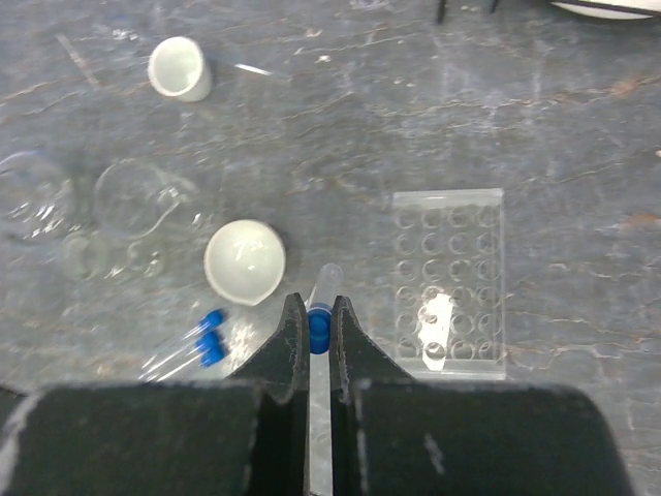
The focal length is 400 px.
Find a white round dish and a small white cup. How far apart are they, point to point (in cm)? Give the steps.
White round dish: at (245, 261), depth ≈ 32.6 cm
Small white cup: at (181, 69), depth ≈ 32.6 cm
Difference across the image ≈ 16.5 cm
Depth difference = 32.6 - 32.6 = 0.0 cm
Total distance = √(difference across the image² + depth difference²) = √(16.5² + 0.0²) = 16.5 cm
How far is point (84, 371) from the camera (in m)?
0.362
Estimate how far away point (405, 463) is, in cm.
3.1
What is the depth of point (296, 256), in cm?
33.4
